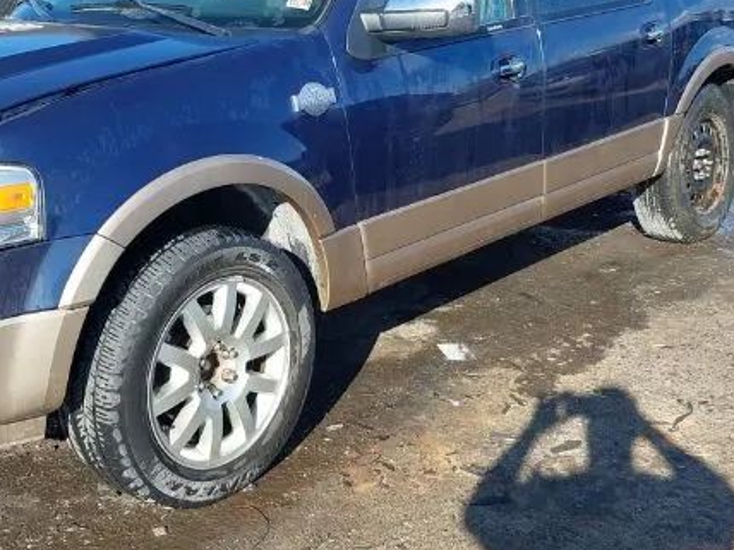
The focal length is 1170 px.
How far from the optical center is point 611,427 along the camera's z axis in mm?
4161

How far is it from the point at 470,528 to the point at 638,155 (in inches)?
101

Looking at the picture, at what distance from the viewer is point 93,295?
313 centimetres

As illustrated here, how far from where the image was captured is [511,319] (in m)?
5.23

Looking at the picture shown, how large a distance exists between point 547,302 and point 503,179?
1.05 m

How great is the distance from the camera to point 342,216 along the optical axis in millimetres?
3901

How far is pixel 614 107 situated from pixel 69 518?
9.69 ft

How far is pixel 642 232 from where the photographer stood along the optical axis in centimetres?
646

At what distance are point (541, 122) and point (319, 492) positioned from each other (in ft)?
5.97

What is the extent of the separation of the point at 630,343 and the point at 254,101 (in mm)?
2162

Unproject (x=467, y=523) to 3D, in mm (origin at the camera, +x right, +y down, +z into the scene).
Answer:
(293, 728, 3542)

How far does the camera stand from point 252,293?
360 centimetres

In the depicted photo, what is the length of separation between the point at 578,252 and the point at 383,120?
252cm

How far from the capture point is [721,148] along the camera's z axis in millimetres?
6257

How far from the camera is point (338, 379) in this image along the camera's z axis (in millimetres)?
4583

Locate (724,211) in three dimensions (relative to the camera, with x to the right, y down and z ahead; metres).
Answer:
(1.93, -0.35, 6.43)

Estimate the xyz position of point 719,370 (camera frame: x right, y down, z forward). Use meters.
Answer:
(1.36, 0.37, 4.65)

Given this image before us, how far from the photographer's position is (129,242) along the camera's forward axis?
3184 millimetres

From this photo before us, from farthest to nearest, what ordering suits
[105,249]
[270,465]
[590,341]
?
[590,341]
[270,465]
[105,249]

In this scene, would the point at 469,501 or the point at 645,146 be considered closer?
the point at 469,501

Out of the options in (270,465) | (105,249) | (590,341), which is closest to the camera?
(105,249)

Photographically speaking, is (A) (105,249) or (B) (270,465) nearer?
(A) (105,249)

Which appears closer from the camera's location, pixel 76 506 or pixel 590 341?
pixel 76 506
